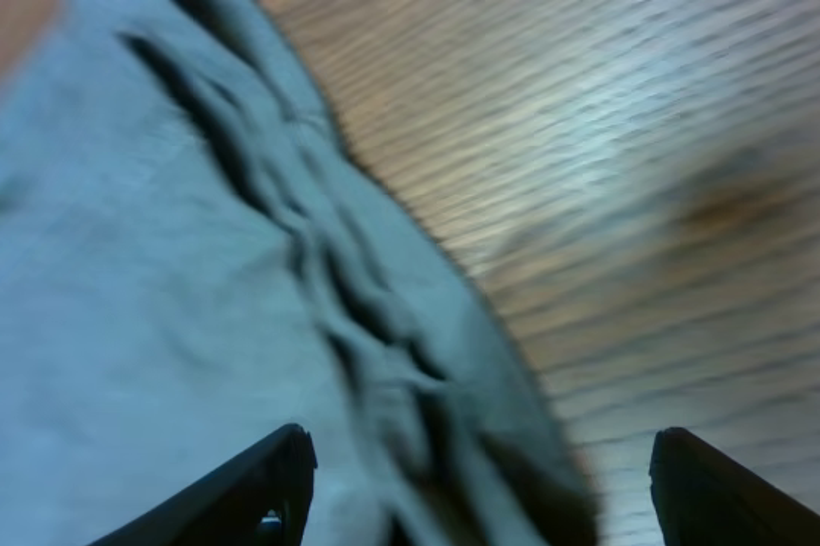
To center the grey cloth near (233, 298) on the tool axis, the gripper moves 10.3cm left and 2.4cm down.
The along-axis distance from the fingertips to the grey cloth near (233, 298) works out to 10.8cm.
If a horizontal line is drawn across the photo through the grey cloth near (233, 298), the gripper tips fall below it.
